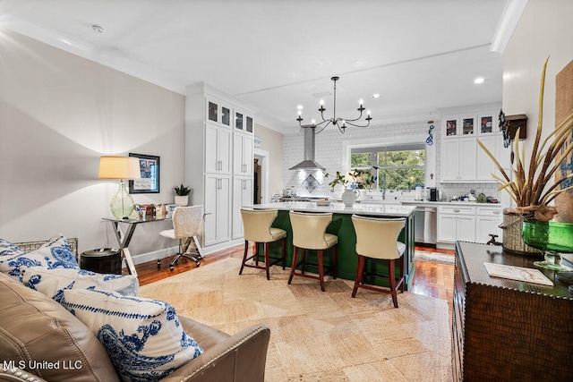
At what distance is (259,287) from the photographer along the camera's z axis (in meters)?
3.11

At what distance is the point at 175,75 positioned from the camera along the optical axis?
4.14m

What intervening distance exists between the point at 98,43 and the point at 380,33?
3.32m

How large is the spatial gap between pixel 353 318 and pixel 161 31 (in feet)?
11.7

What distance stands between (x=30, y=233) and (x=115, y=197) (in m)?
0.86

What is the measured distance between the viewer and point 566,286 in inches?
36.7

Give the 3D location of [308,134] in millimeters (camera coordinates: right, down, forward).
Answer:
(592, -1522, 7230)

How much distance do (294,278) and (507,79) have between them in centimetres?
319

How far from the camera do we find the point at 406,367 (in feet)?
5.82

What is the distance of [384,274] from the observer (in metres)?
3.08

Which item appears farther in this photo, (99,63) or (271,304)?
(99,63)

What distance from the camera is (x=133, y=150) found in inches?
152

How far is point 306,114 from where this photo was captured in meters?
6.19

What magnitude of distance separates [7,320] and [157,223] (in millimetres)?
3849

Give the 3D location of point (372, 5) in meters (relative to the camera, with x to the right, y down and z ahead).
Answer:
(0.80, -1.71, 2.47)

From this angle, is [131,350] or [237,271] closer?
[131,350]

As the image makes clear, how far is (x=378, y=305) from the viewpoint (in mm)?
2662

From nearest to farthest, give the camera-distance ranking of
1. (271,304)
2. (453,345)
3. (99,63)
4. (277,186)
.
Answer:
(453,345) → (271,304) → (99,63) → (277,186)

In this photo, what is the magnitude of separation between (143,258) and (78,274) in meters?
3.39

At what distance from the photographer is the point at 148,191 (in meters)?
4.04

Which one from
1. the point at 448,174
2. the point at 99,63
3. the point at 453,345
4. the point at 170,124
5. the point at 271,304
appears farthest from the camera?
the point at 448,174

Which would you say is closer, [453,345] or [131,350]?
[131,350]

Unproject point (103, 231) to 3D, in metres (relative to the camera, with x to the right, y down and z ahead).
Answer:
(-2.42, 0.53, 3.54)
